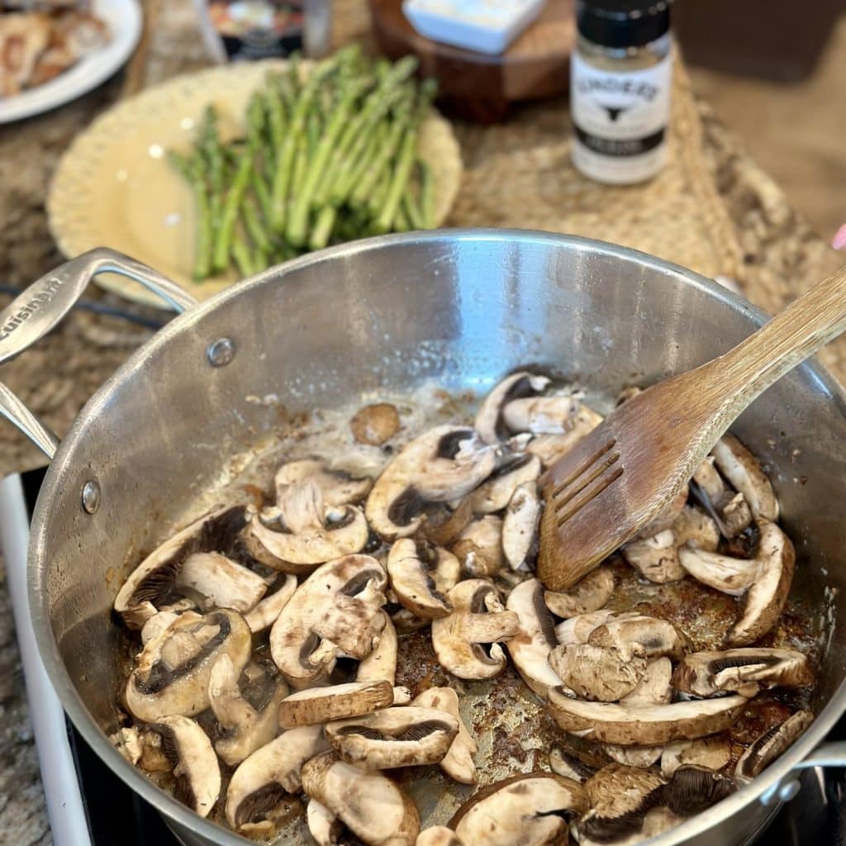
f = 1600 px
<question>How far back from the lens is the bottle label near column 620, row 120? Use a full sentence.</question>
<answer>The camera sees the bottle label near column 620, row 120 at a depth of 95.2cm.</answer>
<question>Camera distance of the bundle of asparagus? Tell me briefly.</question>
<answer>The bundle of asparagus is at a depth of 99.2cm.</answer>
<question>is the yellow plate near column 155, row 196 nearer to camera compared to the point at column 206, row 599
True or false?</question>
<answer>false</answer>
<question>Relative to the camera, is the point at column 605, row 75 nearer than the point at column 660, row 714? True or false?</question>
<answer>false</answer>
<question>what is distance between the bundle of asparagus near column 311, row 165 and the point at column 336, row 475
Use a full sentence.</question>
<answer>The actual distance between the bundle of asparagus near column 311, row 165 and the point at column 336, row 475 is close to 25.4cm.</answer>
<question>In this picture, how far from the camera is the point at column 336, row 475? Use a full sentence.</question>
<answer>Looking through the camera, the point at column 336, row 475 is about 82.0cm away.</answer>
